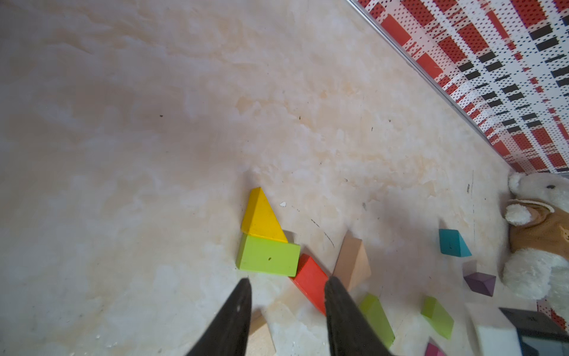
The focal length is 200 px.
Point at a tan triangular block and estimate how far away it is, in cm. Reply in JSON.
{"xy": [353, 265], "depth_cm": 22.8}
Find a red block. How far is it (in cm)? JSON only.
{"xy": [309, 282], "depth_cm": 20.9}
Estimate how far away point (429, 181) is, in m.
0.360
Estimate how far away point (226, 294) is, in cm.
18.6
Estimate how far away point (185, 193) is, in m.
0.180
